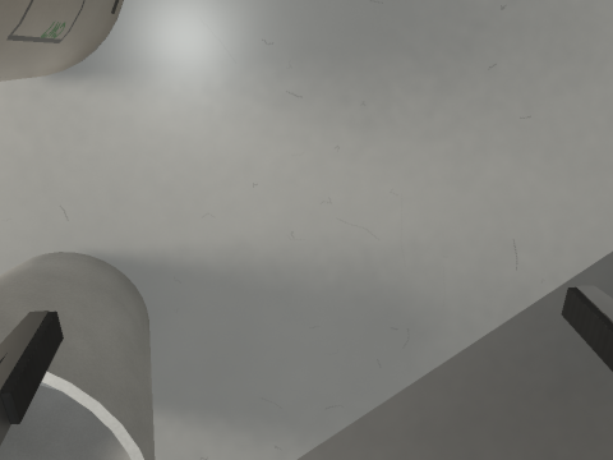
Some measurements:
What's the distance to the cup at (79, 367) from the camera position?
A) 267 mm B) 126 mm
=> B
The spot at pixel (3, 452) is how far from the camera?
A) 184 mm B) 49 mm C) 26 mm D) 95 mm
=> A
What depth would a depth sensor at the camera report for the spot at pixel (60, 88)?
A) 186 mm B) 49 mm C) 96 mm
=> A
Which is farther out, the spot at pixel (487, 299) or the spot at pixel (26, 216)?
A) the spot at pixel (26, 216) B) the spot at pixel (487, 299)
=> B
